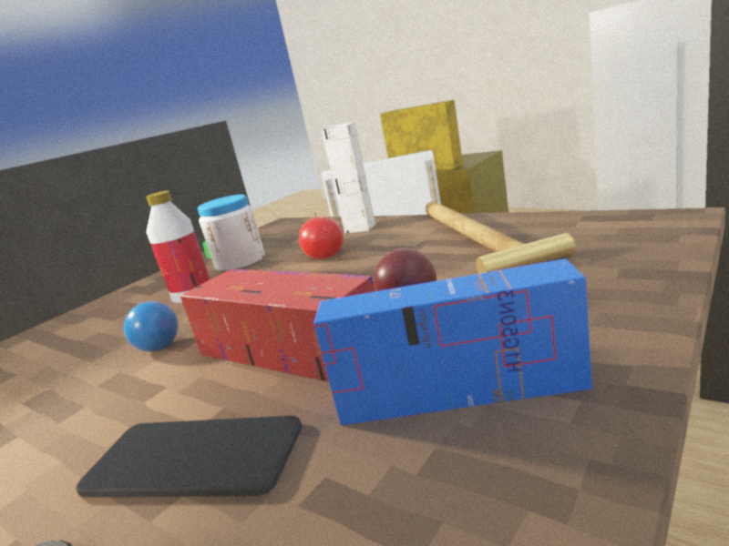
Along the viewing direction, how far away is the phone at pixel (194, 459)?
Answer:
The phone at pixel (194, 459) has a depth from the camera of 36.0 cm.
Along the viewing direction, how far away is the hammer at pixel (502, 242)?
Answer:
The estimated depth of the hammer at pixel (502, 242) from the camera is 61.0 cm.
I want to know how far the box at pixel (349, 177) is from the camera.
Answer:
The box at pixel (349, 177) sits 84.2 cm from the camera.
